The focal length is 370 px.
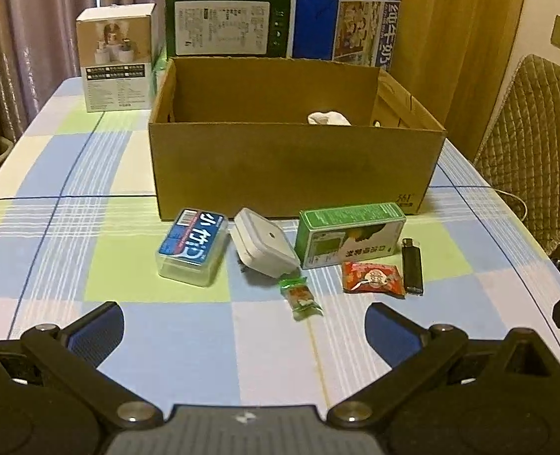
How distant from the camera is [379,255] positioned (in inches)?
16.38

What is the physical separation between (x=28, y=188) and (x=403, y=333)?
0.520 metres

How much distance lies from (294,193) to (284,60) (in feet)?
0.756

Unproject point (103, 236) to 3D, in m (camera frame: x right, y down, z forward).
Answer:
(-0.203, 0.011, 0.395)

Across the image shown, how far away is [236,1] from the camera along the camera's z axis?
1.651 ft

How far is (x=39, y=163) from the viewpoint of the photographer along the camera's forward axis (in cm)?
47.9

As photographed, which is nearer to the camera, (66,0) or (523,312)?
(523,312)

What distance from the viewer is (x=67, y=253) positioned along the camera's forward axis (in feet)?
1.205

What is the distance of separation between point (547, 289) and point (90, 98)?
802 millimetres

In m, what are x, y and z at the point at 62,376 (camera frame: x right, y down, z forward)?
(-0.046, 0.033, 0.065)

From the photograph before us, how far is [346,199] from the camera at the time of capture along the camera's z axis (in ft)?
1.457

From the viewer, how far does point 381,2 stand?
25.38 inches

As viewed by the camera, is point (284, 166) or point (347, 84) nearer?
point (284, 166)

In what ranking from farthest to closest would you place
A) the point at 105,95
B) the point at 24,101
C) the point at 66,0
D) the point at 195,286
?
the point at 24,101, the point at 66,0, the point at 105,95, the point at 195,286

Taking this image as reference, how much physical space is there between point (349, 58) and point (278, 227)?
0.441m

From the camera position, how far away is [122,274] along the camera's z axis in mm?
357

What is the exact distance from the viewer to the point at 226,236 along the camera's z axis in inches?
16.45

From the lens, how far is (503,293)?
39.1 centimetres

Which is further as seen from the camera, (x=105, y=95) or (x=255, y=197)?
(x=105, y=95)

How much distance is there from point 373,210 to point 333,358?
0.537ft

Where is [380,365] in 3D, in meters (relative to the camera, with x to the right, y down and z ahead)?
(0.094, 0.126, 0.315)

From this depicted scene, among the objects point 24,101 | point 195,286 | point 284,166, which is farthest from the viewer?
point 24,101

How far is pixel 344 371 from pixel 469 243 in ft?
0.881
